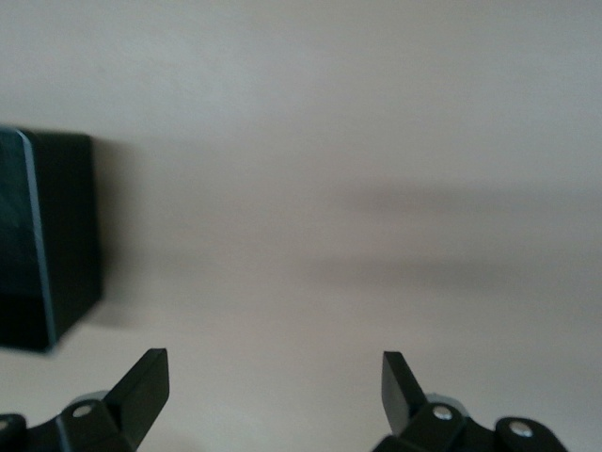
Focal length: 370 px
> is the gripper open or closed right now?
the gripper is open.
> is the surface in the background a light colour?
yes, it's light
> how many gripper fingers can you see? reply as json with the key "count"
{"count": 2}
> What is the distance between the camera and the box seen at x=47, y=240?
about 0.35 metres
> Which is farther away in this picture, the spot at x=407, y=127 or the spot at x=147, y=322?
the spot at x=147, y=322
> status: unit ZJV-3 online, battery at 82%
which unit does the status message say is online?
unit ZJV-3
